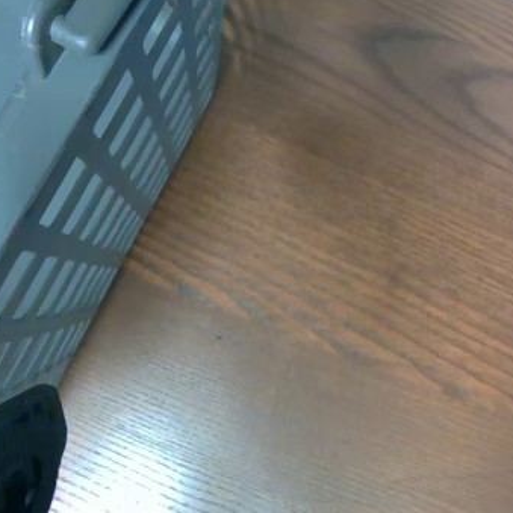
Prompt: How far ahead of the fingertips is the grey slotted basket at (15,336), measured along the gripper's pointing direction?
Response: About 8.5 centimetres along the axis.

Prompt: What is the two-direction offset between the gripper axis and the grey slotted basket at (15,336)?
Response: Shift 11.1 centimetres left and 4.6 centimetres down.

